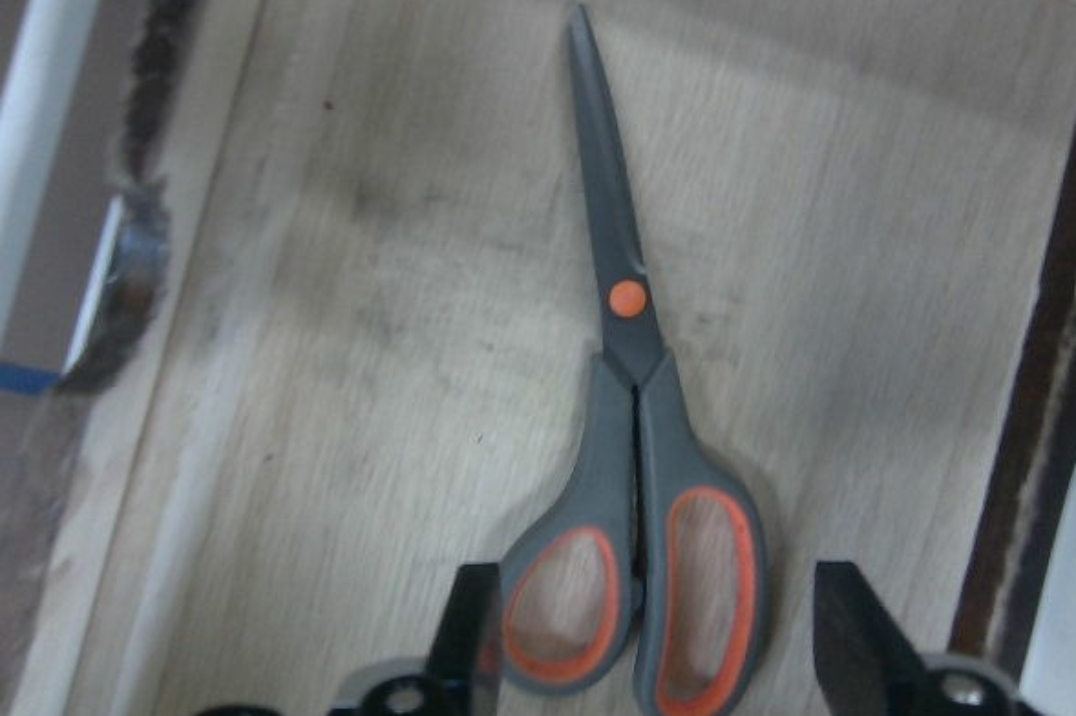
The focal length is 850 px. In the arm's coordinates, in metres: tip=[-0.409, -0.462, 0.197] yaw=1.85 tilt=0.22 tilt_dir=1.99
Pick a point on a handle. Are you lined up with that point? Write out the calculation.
Handle: at (680, 477)
Spot straight below the gripper: (578, 495)
Offset right in the image ≈ 0.028 m
Offset up in the image ≈ 0.004 m
Image right, in the arm's axes = (cos(yaw), sin(yaw)) = (cos(1.85), sin(1.85)) = (-0.276, 0.961)
Image up, in the arm's axes = (-sin(yaw), cos(yaw)) = (-0.961, -0.276)
Move = offset right · image right + offset up · image up = 0.028 · (-0.276, 0.961) + 0.004 · (-0.961, -0.276) = (-0.012, 0.026) m
Goal = tip + move = (-0.409, -0.462) + (-0.012, 0.026) = (-0.421, -0.436) m
Length of the move = √((-0.012)² + 0.026²) = 0.029 m
Lined up (within 0.02 m)? 0.029 ≥ 0.02, so no
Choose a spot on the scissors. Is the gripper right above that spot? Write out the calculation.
Scissors: at (643, 464)
Spot straight below the gripper: (578, 495)
Offset right in the image ≈ 0.019 m
Offset up in the image ≈ 0.008 m
Image right, in the arm's axes = (cos(yaw), sin(yaw)) = (cos(1.85), sin(1.85)) = (-0.276, 0.961)
Image up, in the arm's axes = (-sin(yaw), cos(yaw)) = (-0.961, -0.276)
Move = offset right · image right + offset up · image up = 0.019 · (-0.276, 0.961) + 0.008 · (-0.961, -0.276) = (-0.013, 0.016) m
Goal = tip + move = (-0.409, -0.462) + (-0.013, 0.016) = (-0.422, -0.446) m
Length of the move = √((-0.013)² + 0.016²) = 0.021 m
Lined up (within 0.02 m)? 0.021 ≥ 0.02, so no
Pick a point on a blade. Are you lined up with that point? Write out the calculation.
Blade: at (634, 346)
Spot straight below the gripper: (578, 495)
Offset right in the image ≈ 0.017 m
Offset up in the image ≈ 0.040 m
Image right, in the arm's axes = (cos(yaw), sin(yaw)) = (cos(1.85), sin(1.85)) = (-0.276, 0.961)
Image up, in the arm's axes = (-sin(yaw), cos(yaw)) = (-0.961, -0.276)
Move = offset right · image right + offset up · image up = 0.017 · (-0.276, 0.961) + 0.040 · (-0.961, -0.276) = (-0.043, 0.005) m
Goal = tip + move = (-0.409, -0.462) + (-0.043, 0.005) = (-0.452, -0.457) m
Length of the move = √((-0.043)² + 0.005²) = 0.043 m
Lined up (within 0.02 m)? 0.043 ≥ 0.02, so no
